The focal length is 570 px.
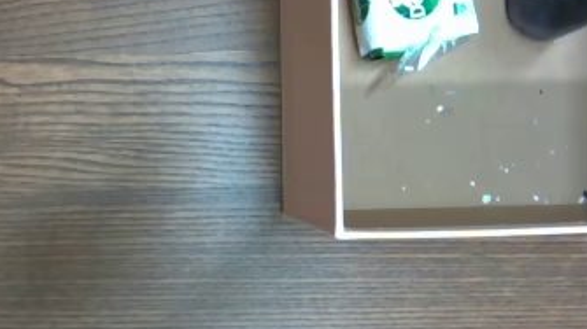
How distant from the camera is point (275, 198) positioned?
0.316m

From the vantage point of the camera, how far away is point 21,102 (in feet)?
0.947

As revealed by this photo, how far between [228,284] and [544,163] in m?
0.188

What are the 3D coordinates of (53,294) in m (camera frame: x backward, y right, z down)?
(-0.289, -0.131, 0.071)

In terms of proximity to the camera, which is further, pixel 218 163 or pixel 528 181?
pixel 528 181

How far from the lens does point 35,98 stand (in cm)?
29.0

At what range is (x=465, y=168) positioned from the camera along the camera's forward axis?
337 mm

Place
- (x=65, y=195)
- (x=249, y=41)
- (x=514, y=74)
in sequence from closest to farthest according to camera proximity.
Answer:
1. (x=65, y=195)
2. (x=249, y=41)
3. (x=514, y=74)

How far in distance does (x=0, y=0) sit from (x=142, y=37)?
78 millimetres

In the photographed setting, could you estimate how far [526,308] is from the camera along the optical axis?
345mm

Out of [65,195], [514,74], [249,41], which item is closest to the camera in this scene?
[65,195]

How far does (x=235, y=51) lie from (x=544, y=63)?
0.561 ft

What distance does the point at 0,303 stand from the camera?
0.283 meters

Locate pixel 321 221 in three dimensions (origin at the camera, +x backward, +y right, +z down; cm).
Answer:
(-23.3, 1.0, 2.3)

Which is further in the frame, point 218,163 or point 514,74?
point 514,74

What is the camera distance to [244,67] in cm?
31.4

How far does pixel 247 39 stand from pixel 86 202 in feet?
0.408

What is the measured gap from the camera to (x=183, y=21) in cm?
30.8

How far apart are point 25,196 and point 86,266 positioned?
51mm

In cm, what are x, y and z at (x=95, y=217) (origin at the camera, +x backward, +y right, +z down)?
(-29.5, -10.7, 2.9)

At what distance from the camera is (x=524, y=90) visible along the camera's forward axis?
0.345 meters

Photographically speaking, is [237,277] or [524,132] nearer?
[237,277]

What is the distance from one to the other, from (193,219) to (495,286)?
0.573 feet
